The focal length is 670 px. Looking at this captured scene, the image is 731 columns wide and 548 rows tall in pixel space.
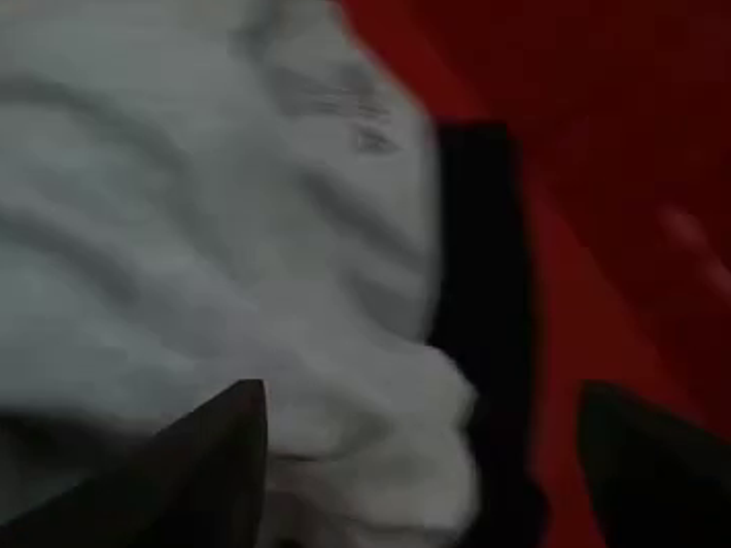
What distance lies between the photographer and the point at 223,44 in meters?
0.18

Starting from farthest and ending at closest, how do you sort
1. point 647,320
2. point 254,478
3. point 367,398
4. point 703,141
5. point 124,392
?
point 647,320, point 703,141, point 367,398, point 124,392, point 254,478

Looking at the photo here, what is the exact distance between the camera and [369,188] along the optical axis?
0.585 ft

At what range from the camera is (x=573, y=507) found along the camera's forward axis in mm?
308

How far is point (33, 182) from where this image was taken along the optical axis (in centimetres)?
13.3

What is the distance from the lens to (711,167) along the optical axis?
306 mm

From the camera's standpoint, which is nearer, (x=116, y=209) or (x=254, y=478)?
(x=254, y=478)

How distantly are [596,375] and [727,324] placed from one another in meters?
0.07

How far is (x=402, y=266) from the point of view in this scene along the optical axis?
18.3 cm

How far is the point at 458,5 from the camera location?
1.176 ft

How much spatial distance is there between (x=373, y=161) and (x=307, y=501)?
0.09 metres

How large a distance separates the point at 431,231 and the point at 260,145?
54 mm

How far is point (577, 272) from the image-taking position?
1.201 ft

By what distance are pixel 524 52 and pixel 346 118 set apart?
191 millimetres

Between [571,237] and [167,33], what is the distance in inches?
10.39

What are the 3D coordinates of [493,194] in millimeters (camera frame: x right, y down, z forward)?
(55, -34, 290)

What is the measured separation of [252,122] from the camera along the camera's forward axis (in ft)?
0.55

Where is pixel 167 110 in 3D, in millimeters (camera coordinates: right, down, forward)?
(-45, -37, 152)

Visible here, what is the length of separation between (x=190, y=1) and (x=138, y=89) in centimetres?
5.0

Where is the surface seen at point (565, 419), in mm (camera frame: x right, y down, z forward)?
(98, 72, 327)

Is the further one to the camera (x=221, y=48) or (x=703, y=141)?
(x=703, y=141)

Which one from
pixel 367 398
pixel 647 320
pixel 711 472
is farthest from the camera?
pixel 647 320

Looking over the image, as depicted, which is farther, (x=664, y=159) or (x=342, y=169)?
(x=664, y=159)
